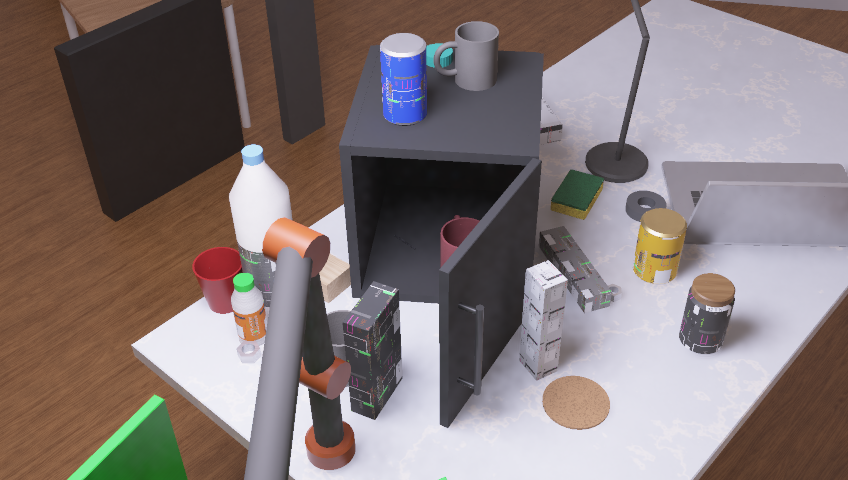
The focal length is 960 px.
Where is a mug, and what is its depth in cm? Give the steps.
Location: (472, 56)
Endpoints: (464, 88), (467, 22)
Apparent size = √((467 − 464)² + (88 − 22)²) = 66 px
True size ≈ 10.2 cm
Distance from the camera = focal length × true size / apparent size = 960 × 10.2 / 66 = 148.4 cm
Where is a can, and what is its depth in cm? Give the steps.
Location: (404, 78)
Endpoints: (403, 33), (403, 125)
Apparent size = 125 − 33 = 92 px
True size ≈ 13.3 cm
Distance from the camera = focal length × true size / apparent size = 960 × 13.3 / 92 = 138.8 cm
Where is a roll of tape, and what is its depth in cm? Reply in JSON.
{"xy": [640, 200], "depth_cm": 175.7}
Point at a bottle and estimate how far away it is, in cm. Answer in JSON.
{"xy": [248, 309], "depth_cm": 145.7}
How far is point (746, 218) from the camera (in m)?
1.59
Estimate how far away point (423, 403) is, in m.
1.42
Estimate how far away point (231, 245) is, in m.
2.69
